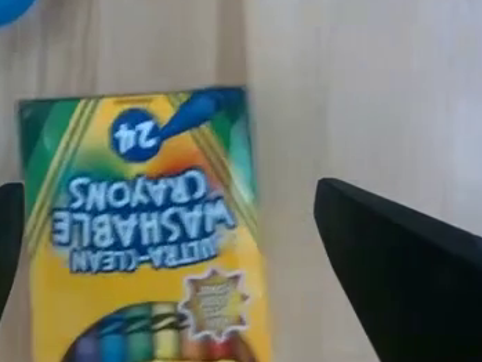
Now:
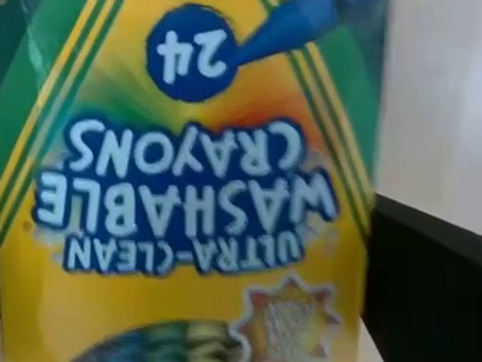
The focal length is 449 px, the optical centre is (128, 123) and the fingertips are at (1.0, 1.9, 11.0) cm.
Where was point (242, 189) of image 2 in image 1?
[173, 213]
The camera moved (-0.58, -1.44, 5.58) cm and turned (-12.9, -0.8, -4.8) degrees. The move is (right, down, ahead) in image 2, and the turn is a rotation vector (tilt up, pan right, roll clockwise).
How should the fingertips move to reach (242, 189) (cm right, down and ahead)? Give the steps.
In image 1: (173, 213)
Lens distortion: small
Without the rotation = (173, 213) rotated by (12.9, 0.8, 4.8) degrees = (175, 115)
Disparity in y = 115 − 189 = -74 px
Pixels from centre = 115 − 123 = -8 px
Depth = (focal length × move down − pixels from centre × move ahead) / disparity = (449 × (-1.44) − (-8) × 5.58) / (-74) = (-646.56 − (-44.64)) / (-74) = -601.92 / (-74) = 8.1 cm
Right of the camera = (x − centre x) × depth / focal length = (242 − 128) × 8.1 / 449 = 2.1 cm
Down from the camera = (y − centre y) × depth / focal length = (189 − 123) × 8.1 / 449 = 1.2 cm
Offset = (right, down, depth) − fingertips = (2.1, 1.2, 8.1) − (1.0, 1.9, 11.0) = (1.1, -0.7, -2.9) cm
Would the fingertips close on that exact spot? maybe
